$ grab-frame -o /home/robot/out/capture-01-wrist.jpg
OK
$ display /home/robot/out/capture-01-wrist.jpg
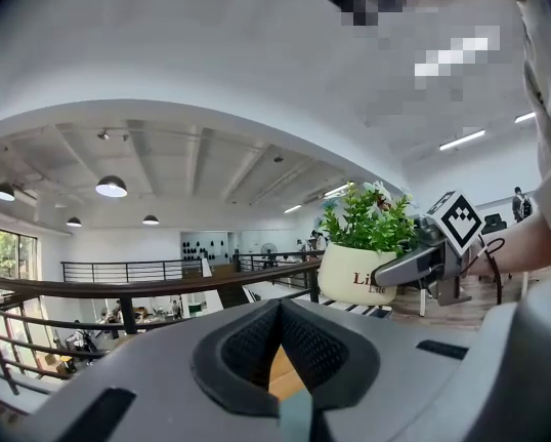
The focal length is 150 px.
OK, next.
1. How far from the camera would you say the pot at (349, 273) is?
0.6 feet.
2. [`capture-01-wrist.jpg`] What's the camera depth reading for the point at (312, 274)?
4.1 feet.
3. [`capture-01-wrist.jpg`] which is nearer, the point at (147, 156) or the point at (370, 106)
The point at (370, 106).
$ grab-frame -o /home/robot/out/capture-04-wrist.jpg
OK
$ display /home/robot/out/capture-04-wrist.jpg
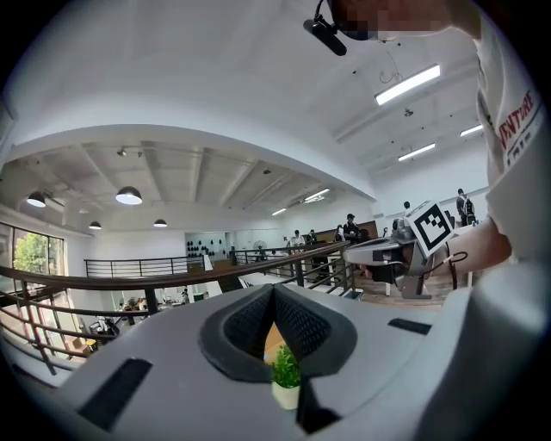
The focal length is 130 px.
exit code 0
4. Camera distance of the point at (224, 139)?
3.6 feet.
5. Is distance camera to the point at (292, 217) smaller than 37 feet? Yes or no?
Yes.
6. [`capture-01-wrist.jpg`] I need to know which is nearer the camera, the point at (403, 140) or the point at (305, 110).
The point at (305, 110).
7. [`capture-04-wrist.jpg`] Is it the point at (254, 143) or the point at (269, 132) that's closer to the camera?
The point at (254, 143).
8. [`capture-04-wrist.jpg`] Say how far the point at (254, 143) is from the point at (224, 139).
1.1 feet.
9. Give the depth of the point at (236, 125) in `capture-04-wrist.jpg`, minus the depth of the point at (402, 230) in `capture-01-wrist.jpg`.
3.3 feet.
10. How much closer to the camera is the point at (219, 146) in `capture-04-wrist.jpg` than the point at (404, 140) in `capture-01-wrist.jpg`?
6.7 feet.
